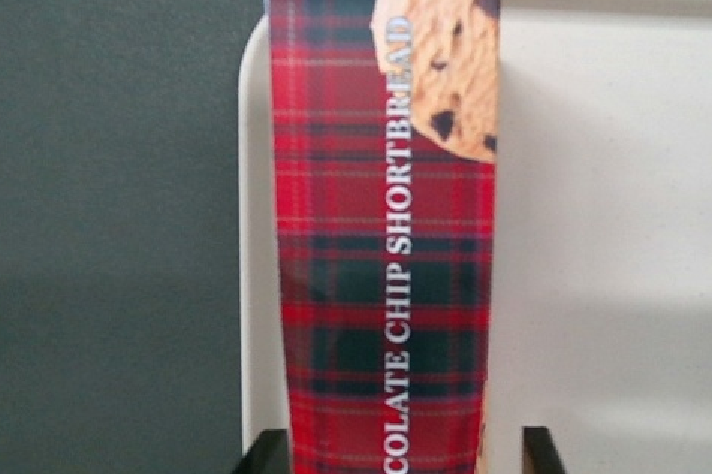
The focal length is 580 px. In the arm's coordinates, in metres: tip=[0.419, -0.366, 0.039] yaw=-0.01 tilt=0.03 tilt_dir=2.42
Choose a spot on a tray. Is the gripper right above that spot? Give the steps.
Tray: pixel (705, 302)
Going straight down, the gripper lands at: (399, 443)
Offset right in the picture ≈ 0.101 m
Offset up in the picture ≈ 0.031 m
Picture right, in the arm's axes = (cos(yaw), sin(yaw)) = (cos(-0.01), sin(-0.01)) = (1.000, -0.010)
Picture up, in the arm's axes = (-sin(yaw), cos(yaw)) = (0.010, 1.000)
Move = offset right · picture right + offset up · picture up = 0.101 · (1.000, -0.010) + 0.031 · (0.010, 1.000) = (0.101, 0.030) m
Target = tip + move = (0.419, -0.366) + (0.101, 0.030) = (0.520, -0.336) m
Length of the move = √(0.101² + 0.030²) = 0.105 m
Lined up (within 0.02 m)? 0.105 ≥ 0.02, so no
